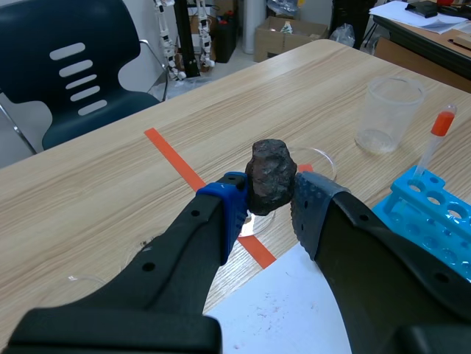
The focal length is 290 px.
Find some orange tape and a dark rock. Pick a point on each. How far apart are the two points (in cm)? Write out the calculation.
Orange tape: pixel (255, 248), depth: about 34.7 cm
Dark rock: pixel (270, 169), depth: about 13.9 cm
Difference in the image plane: about 8.6 cm
Depth difference = 34.7 - 13.9 = 20.8 cm
Total distance = sqrt(difference in the image plane^2 + depth difference^2) = sqrt(8.6^2 + 20.8^2) = 22.5 cm
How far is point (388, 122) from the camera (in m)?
0.410
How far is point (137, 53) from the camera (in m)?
1.041
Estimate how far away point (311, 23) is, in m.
2.032
